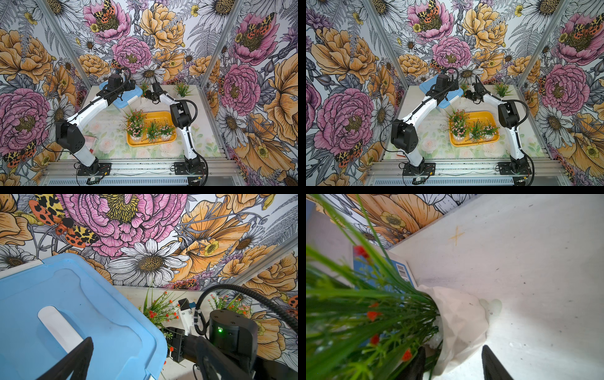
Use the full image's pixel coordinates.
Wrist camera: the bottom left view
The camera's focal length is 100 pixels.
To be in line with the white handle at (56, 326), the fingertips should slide 14.7 cm to the left.
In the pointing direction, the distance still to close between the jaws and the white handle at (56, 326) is 6.2 cm.
